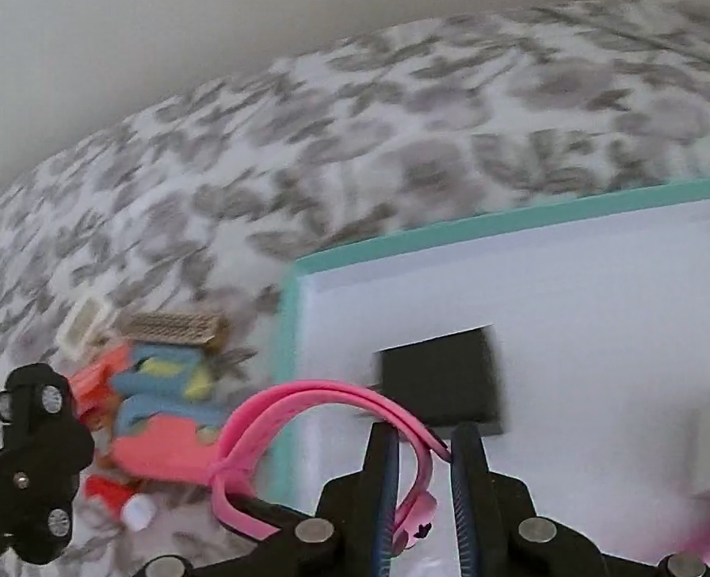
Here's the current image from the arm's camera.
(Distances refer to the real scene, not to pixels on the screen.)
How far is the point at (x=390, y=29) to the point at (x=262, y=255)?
Straight line: 9.9 in.
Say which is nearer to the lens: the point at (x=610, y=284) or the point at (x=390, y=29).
That would be the point at (x=610, y=284).
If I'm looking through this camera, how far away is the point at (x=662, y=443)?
It's 6.7 in away.
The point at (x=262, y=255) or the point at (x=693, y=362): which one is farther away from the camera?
I'd go with the point at (x=262, y=255).
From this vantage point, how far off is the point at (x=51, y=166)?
I'd say 22.0 in.
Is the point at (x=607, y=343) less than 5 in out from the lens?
nope
